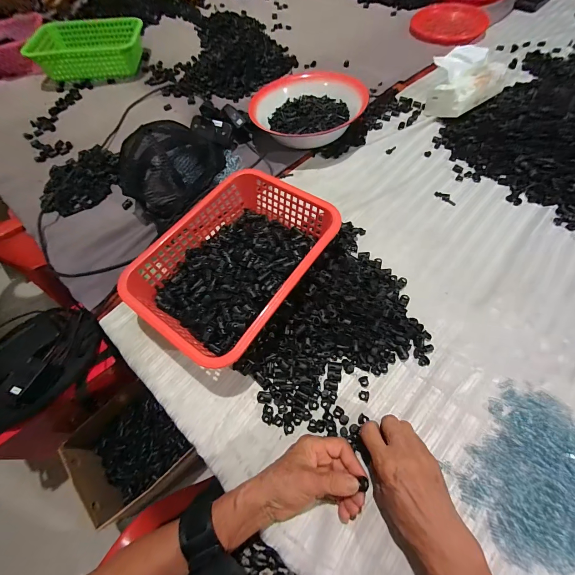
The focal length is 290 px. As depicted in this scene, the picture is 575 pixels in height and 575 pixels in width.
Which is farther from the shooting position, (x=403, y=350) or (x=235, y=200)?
(x=235, y=200)

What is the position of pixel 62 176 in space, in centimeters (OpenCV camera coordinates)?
(-47.4, -23.4, 61.4)

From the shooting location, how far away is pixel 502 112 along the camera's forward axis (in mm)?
598

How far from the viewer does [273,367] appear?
0.417 meters

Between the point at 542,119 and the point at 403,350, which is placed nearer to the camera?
the point at 403,350

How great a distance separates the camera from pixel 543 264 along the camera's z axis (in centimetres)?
48.0

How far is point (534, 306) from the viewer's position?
0.447 meters

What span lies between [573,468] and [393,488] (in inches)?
9.18

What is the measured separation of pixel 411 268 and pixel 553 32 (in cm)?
96.6

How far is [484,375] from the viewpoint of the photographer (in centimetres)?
39.9

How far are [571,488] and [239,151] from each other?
0.757 metres

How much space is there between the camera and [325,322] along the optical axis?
1.372 feet

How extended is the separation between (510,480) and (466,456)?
0.156 feet

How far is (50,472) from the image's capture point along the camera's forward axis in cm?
77.4

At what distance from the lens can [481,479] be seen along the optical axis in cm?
34.5

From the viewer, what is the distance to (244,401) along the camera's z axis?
405mm

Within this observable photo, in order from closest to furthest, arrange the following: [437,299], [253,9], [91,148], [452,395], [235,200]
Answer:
[452,395]
[437,299]
[235,200]
[91,148]
[253,9]

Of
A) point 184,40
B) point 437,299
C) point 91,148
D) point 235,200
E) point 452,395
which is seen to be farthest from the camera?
point 184,40

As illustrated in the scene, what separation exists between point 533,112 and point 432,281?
1.386ft

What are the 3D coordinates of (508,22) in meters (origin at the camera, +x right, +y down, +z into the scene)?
(0.665, -0.795, 0.878)

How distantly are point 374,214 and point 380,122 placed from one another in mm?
279

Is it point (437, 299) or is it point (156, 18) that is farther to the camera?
point (156, 18)

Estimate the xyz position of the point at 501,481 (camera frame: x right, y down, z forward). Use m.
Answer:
(0.250, 0.227, 0.341)
